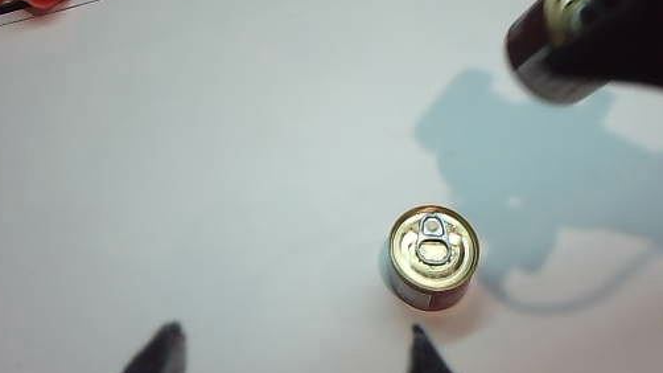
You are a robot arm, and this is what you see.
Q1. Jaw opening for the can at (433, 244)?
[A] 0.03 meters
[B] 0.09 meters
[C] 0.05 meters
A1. C

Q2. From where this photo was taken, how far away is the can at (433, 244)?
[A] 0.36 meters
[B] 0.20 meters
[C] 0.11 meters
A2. A

